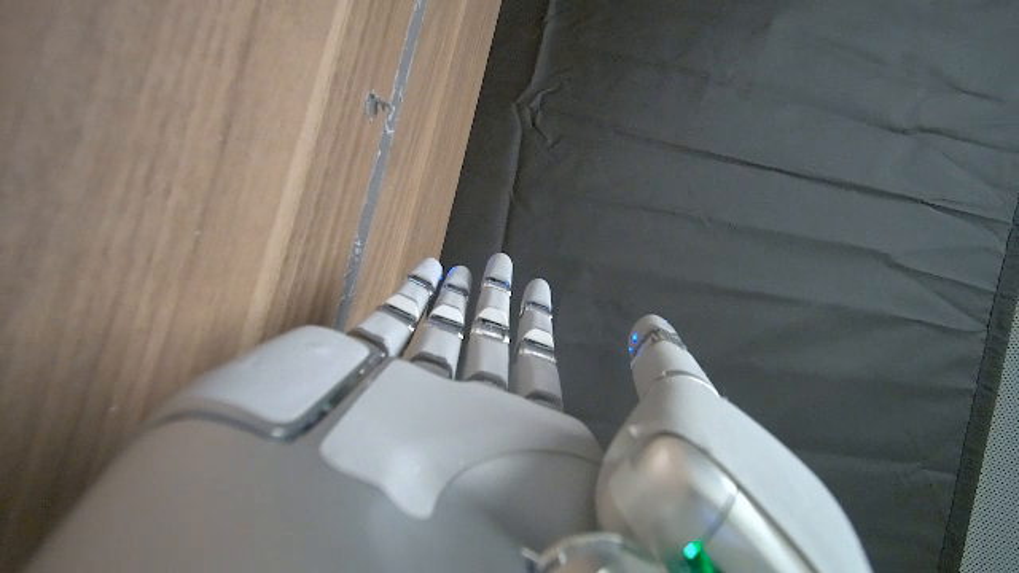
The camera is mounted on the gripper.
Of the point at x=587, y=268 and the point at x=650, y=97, the point at x=650, y=97 is higher.
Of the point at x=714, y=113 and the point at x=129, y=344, the point at x=129, y=344 is lower.
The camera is 10.0 centimetres above the table.
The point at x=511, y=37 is 2.7 centimetres above the table.
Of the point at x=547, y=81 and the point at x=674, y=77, the point at x=674, y=77 is higher.
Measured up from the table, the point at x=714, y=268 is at 37.7 centimetres.
